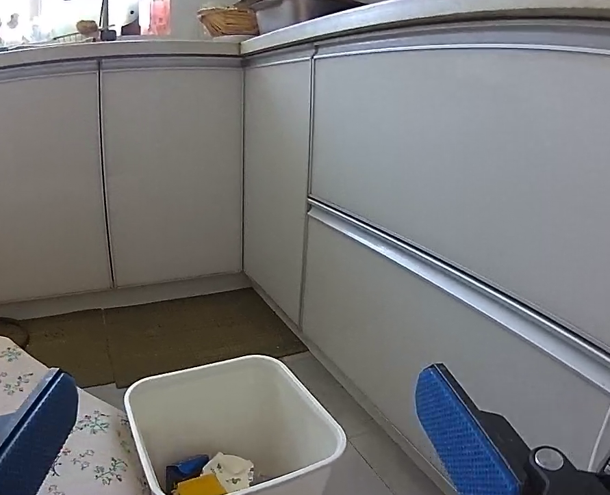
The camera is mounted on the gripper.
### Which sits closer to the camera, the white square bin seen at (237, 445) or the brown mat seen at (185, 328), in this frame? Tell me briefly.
I'd say the white square bin.

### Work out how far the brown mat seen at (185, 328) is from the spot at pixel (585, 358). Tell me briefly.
Looks like 98.4 cm.

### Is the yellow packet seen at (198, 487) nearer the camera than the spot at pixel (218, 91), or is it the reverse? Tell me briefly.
That's the yellow packet seen at (198, 487).

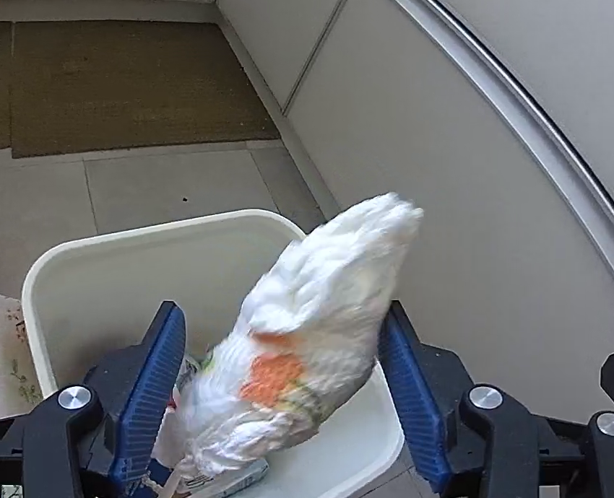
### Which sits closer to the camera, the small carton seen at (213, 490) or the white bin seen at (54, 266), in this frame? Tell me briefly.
I'd say the white bin.

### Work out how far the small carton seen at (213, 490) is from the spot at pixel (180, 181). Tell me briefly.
Looks like 46.3 cm.

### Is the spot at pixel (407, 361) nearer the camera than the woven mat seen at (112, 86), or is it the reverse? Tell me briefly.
That's the spot at pixel (407, 361).

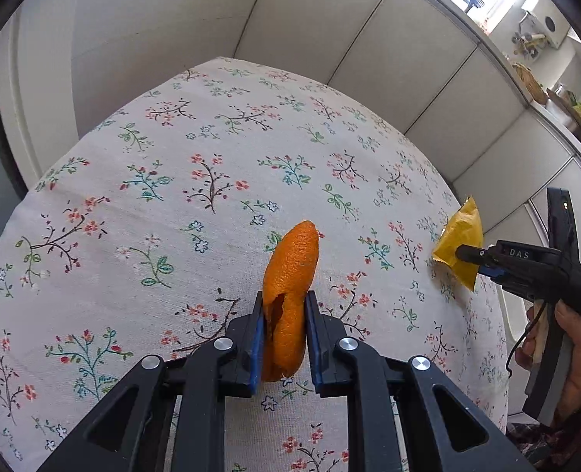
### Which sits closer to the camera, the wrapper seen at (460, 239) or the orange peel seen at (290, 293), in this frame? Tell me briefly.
I'd say the orange peel.

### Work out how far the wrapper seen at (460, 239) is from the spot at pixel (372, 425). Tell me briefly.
Looks like 26.2 cm.

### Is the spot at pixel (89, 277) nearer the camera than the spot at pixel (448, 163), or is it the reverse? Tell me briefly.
That's the spot at pixel (89, 277).

